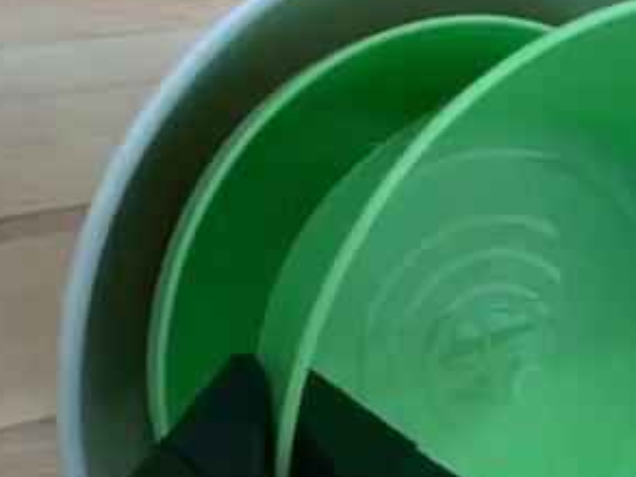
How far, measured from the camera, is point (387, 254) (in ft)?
0.412

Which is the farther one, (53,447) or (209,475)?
(53,447)

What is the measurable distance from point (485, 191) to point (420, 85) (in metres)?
0.024

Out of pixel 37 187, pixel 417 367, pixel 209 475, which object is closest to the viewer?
pixel 209 475

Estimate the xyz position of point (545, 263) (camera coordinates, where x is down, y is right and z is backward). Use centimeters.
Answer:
(0.5, 4.2, -14.2)

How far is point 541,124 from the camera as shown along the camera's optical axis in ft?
0.431

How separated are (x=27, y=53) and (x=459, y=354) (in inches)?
4.61

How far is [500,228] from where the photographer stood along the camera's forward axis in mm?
136

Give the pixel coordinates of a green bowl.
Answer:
(229,259)

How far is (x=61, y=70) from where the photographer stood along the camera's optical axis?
0.162m

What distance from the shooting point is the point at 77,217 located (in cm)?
16.5

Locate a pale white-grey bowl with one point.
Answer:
(120,213)

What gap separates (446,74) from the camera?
0.454ft

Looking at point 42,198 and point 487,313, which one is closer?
point 487,313

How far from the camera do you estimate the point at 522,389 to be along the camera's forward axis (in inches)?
5.66

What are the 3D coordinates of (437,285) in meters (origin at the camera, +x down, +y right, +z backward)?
(0.009, 0.021, -0.132)

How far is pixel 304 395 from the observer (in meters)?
0.091
